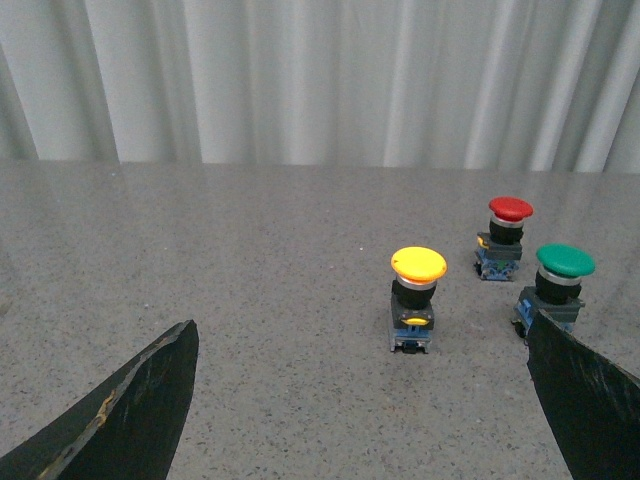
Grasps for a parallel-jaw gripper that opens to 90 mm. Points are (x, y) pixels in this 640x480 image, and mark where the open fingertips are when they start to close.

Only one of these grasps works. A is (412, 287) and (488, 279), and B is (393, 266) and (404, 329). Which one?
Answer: B

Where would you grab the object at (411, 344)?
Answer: [[373, 289], [455, 303]]

